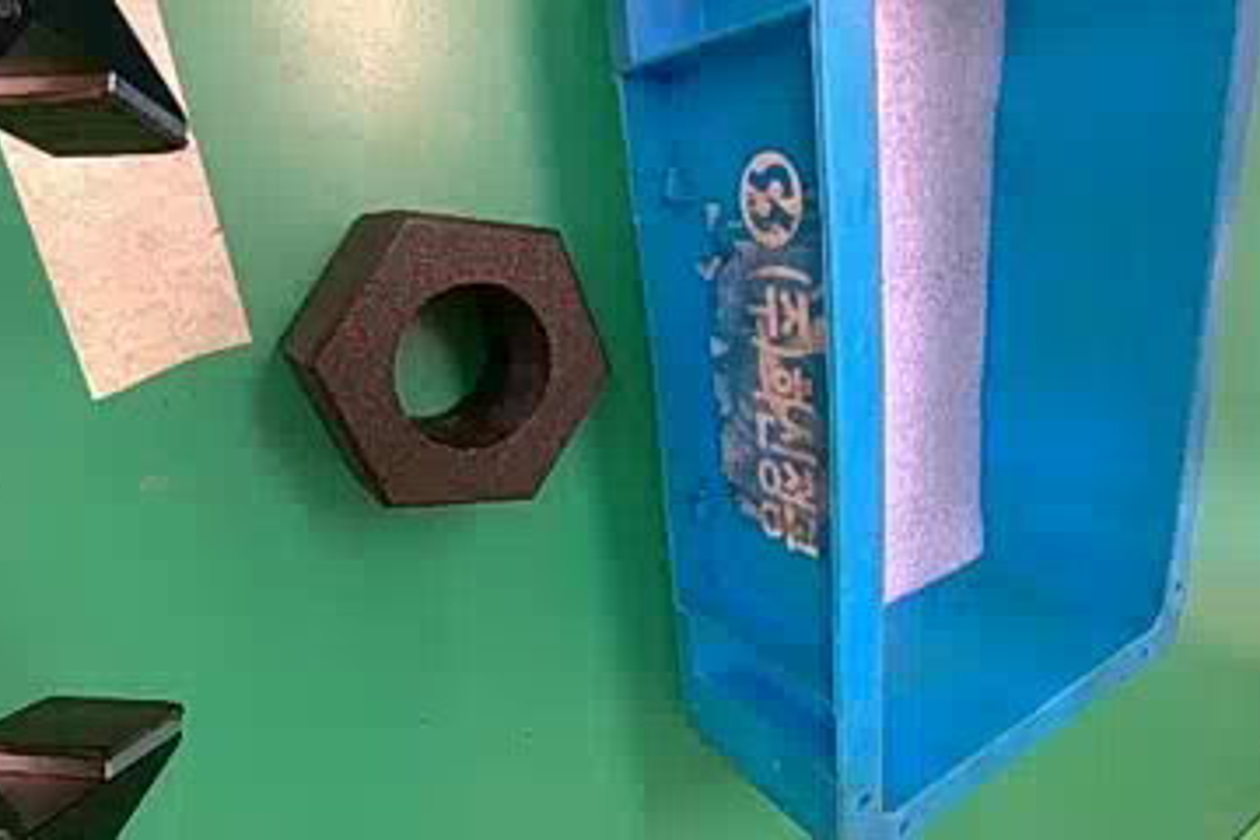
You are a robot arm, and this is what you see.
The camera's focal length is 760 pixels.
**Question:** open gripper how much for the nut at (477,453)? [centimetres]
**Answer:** Something like 9.7 cm.

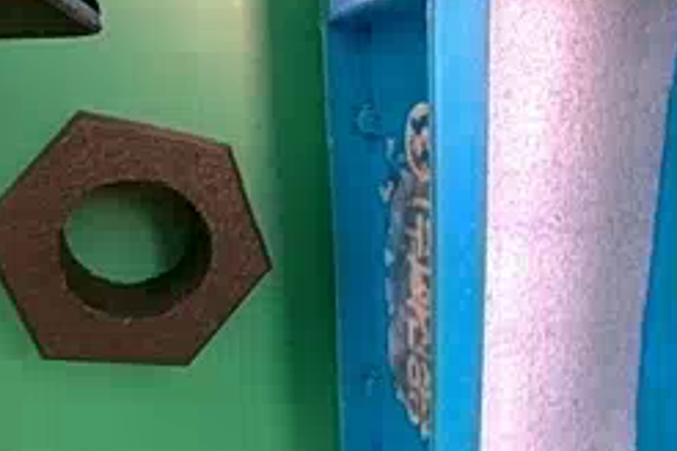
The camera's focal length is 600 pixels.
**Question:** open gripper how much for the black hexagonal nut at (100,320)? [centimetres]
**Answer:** Something like 8.4 cm.

